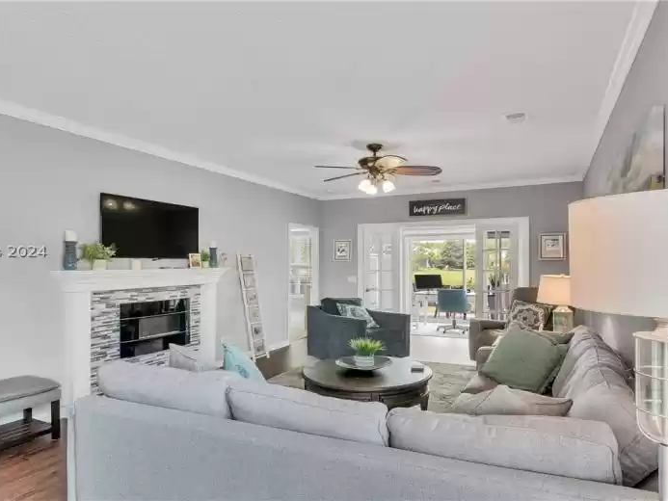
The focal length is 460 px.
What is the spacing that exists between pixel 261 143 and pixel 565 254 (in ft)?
14.5

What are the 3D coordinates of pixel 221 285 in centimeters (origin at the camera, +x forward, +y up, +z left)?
(578, -44, 139)

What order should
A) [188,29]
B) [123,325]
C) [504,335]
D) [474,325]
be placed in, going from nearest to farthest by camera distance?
[188,29]
[504,335]
[123,325]
[474,325]

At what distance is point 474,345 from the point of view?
17.3ft

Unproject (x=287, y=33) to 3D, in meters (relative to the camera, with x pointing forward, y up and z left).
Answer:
(2.38, 1.12, 0.24)

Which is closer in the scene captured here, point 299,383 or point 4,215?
point 4,215

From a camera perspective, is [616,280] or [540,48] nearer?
[616,280]

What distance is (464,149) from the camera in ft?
15.6

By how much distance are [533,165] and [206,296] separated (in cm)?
420

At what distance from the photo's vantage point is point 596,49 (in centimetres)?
248

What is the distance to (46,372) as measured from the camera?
3861 mm

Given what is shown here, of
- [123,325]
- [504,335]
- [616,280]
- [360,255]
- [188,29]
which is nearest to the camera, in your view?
[616,280]

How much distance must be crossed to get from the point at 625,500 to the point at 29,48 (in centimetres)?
338

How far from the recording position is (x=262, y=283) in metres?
6.59

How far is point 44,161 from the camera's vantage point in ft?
12.8

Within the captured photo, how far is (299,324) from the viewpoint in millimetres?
7652

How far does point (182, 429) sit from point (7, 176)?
287 centimetres

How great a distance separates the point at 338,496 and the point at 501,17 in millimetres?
2197

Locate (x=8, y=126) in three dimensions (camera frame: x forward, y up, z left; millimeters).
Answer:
(3650, 954, 2506)

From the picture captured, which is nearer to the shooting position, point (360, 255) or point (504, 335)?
point (504, 335)

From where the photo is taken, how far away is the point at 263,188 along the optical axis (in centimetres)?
659

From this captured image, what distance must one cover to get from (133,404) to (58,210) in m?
2.53

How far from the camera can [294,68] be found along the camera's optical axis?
9.21ft
